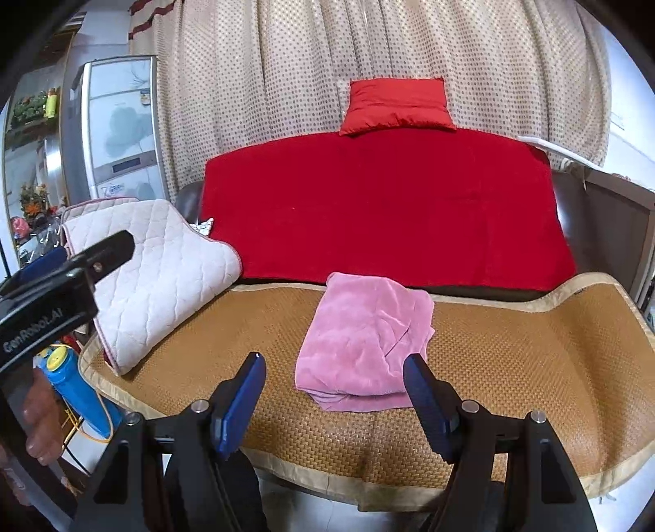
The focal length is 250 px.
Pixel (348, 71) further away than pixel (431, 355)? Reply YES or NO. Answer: YES
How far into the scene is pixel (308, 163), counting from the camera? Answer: 0.925 m
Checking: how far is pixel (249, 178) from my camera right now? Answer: 0.992 m
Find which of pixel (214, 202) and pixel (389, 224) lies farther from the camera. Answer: pixel (214, 202)
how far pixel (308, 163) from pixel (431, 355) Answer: 0.835 m
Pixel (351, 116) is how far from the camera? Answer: 0.867 m
